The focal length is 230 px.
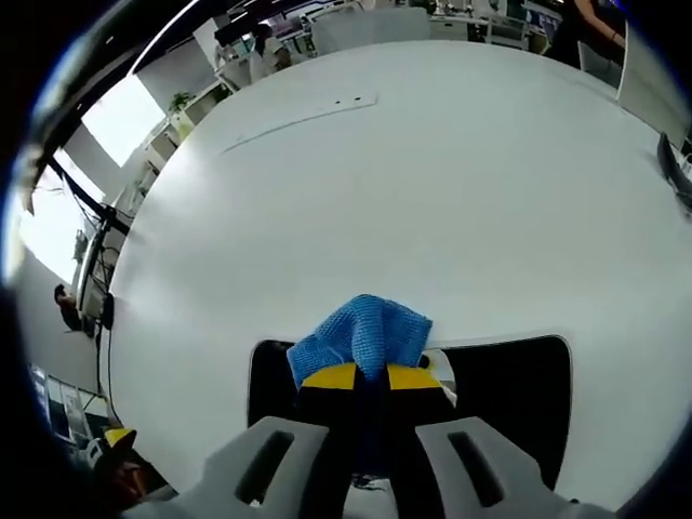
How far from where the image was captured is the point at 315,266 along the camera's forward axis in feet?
0.59

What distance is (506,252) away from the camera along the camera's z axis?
147 millimetres

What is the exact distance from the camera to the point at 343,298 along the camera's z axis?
163mm

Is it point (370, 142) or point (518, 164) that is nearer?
point (518, 164)

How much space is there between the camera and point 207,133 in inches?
19.12

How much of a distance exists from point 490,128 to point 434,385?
0.29 metres

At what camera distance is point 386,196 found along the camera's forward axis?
0.20 metres

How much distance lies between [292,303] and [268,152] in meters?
0.24

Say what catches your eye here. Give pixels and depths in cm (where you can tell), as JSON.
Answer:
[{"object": "mirror", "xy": [508, 395]}, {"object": "blue cloth", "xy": [362, 333], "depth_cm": 10.3}]

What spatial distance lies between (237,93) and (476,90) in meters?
0.94

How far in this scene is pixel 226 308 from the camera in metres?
0.19

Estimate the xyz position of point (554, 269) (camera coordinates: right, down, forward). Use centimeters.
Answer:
(15.3, 0.6, 12.9)

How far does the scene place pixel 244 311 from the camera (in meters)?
0.18

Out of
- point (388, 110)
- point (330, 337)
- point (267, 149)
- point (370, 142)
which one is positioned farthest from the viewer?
point (267, 149)

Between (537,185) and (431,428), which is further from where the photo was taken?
(537,185)

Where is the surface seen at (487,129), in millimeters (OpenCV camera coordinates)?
(157, -164, 211)

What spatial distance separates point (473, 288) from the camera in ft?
0.47

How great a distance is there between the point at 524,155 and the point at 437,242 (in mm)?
165
